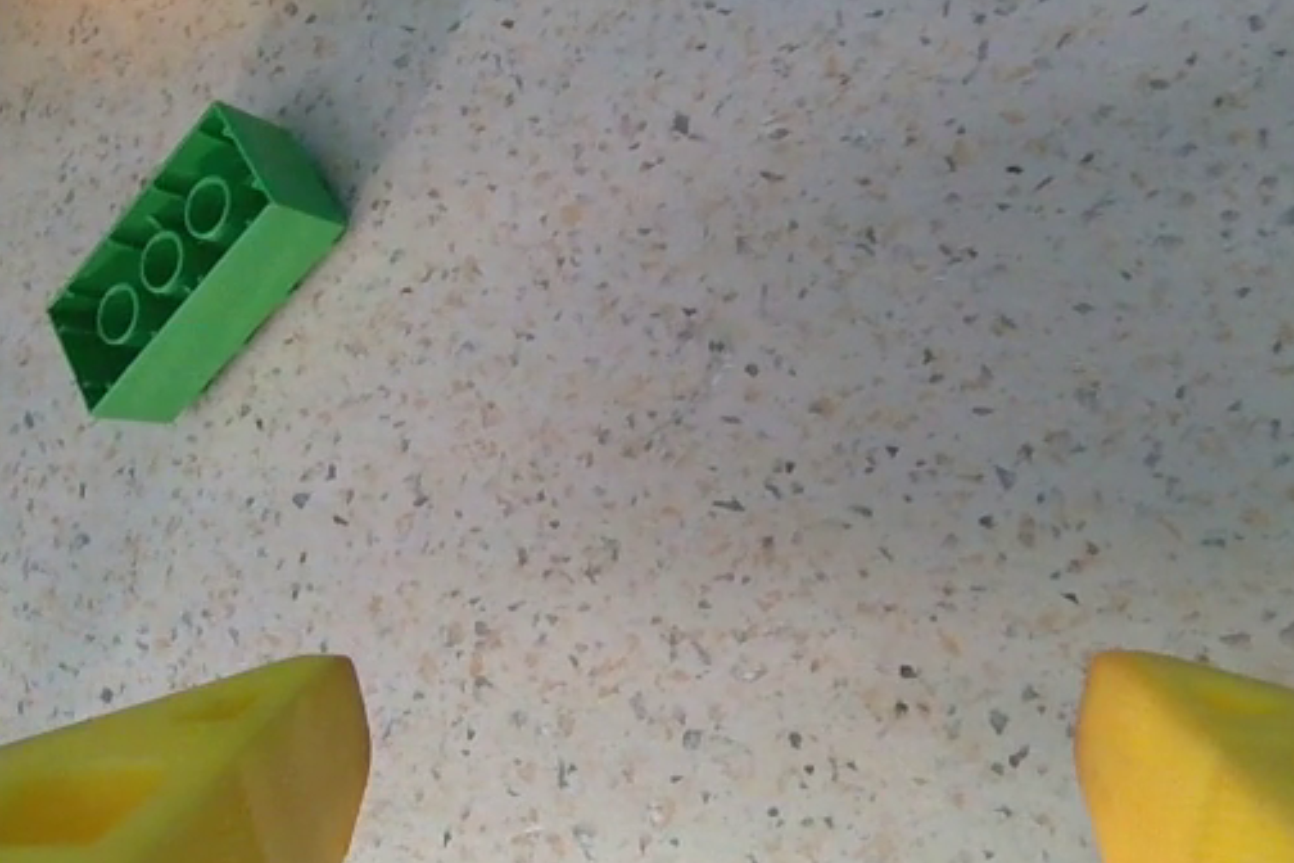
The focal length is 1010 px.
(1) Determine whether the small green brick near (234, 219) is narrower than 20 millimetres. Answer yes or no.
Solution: no
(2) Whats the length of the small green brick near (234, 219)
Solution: Around 6.9 centimetres long.
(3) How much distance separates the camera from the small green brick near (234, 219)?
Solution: Around 20.1 centimetres.
